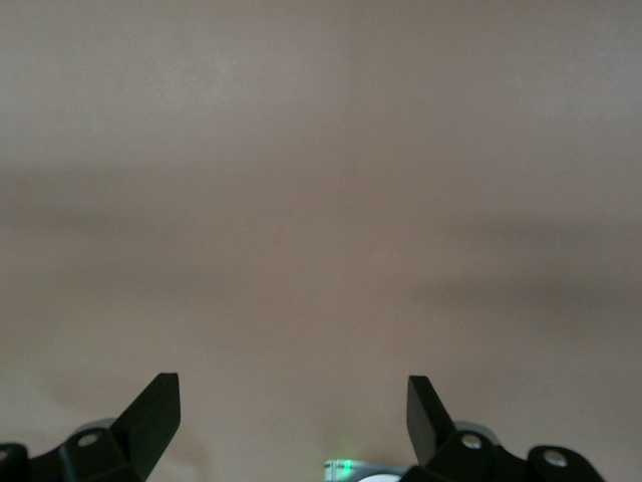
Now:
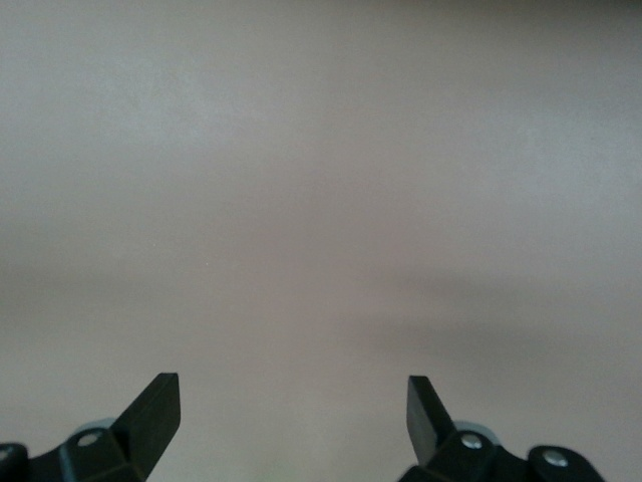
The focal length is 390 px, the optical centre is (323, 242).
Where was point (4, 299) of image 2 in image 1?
[65, 280]
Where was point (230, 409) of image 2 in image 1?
[286, 371]
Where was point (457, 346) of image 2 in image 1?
[523, 293]
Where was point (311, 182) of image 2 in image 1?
[344, 128]
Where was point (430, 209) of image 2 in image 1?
[482, 142]
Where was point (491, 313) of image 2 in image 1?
[560, 254]
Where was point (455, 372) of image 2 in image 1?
[522, 321]
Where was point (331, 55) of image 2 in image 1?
out of view
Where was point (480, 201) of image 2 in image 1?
[542, 125]
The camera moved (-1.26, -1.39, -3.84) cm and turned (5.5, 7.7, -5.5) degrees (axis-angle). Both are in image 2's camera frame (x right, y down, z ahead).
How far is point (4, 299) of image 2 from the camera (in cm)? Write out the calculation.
In image 1: (65, 280)
Lens distortion: small
With the camera's turn undone = (65, 280) rotated by (-5.5, -7.7, 5.5) degrees = (-27, 294)
Shift in x = -27 - 4 = -31 px
Pixels from centre = -27 - 323 = -350 px
Depth = (focal length · move right - pixels from centre · move ahead) / shift = (390 · (-1.26) - (-350) · (-3.84)) / (-31) = (-491.4 - 1344) / (-31) = -1835.4 / (-31) = 59.2 cm
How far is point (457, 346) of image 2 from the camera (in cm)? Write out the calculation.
In image 1: (523, 293)
Lens distortion: small
With the camera's turn undone = (523, 293) rotated by (-5.5, -7.7, 5.5) degrees = (457, 344)
Shift in y = 344 - 346 = -2 px, too small to triangulate
Estimated depth ≈ 59.7 cm
